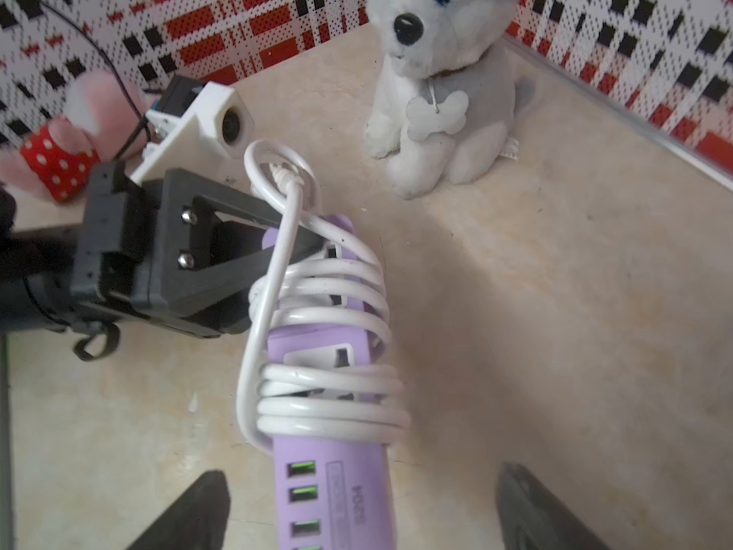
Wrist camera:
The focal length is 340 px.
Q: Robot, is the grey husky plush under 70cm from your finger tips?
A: yes
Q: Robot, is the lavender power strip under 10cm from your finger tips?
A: yes
